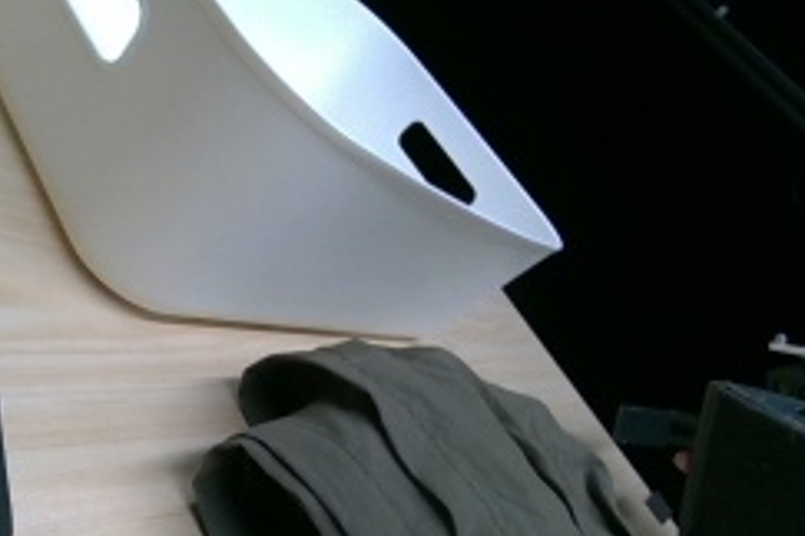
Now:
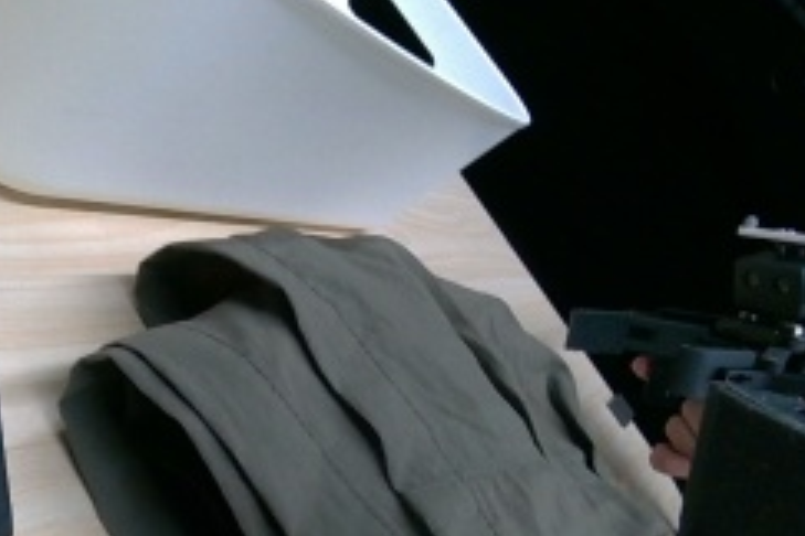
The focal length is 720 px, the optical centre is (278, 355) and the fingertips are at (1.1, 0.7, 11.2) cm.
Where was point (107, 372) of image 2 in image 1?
[234, 457]
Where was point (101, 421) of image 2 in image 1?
[223, 497]
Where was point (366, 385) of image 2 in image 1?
[436, 471]
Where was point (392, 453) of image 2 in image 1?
[460, 526]
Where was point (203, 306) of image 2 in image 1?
[296, 406]
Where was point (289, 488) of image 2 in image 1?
out of view
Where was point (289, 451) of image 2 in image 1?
[381, 522]
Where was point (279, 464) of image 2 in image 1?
[374, 532]
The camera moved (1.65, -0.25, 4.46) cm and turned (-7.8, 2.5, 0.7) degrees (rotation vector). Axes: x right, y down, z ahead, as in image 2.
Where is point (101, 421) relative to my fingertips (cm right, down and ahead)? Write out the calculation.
Match in image 1: (223, 497)
Lens distortion: small
Without the rotation = (223, 497) rotated by (7.8, -2.5, -0.7) degrees = (194, 398)
Disparity in x = 194 - 101 = 93 px
Pixels from centre = 194 - 278 = -84 px
Depth = (focal length * move right - pixels from centre * move ahead) / disparity = (720 * 1.65 - (-84) * 4.46) / 93 = (1188 - (-374.64)) / 93 = 1562.64 / 93 = 16.8 cm
Right of the camera = (x - centre x) * depth / focal length = (101 - 278) * 16.8 / 720 = -4.1 cm
Down from the camera = (y - centre y) * depth / focal length = (421 - 355) * 16.8 / 720 = 1.5 cm
Offset = (right, down, depth) - fingertips = (-4.1, 1.5, 16.8) - (1.1, 0.7, 11.2) = (-5.2, 0.8, 5.6) cm
Between the fingers? no
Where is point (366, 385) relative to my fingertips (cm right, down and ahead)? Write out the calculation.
Match in image 1: (436, 471)
Lens distortion: small
Without the rotation = (436, 471) rotated by (7.8, -2.5, -0.7) degrees = (402, 370)
Disparity in x = 402 - 366 = 36 px
Pixels from centre = 402 - 278 = 124 px
Depth = (focal length * move right - pixels from centre * move ahead) / disparity = (720 * 1.65 - 124 * 4.46) / 36 = (1188 - 553.04) / 36 = 634.96 / 36 = 17.6 cm
Right of the camera = (x - centre x) * depth / focal length = (366 - 278) * 17.6 / 720 = 2.2 cm
Down from the camera = (y - centre y) * depth / focal length = (385 - 355) * 17.6 / 720 = 0.7 cm
Offset = (right, down, depth) - fingertips = (2.2, 0.7, 17.6) - (1.1, 0.7, 11.2) = (1.1, 0.0, 6.4) cm
Between the fingers? no
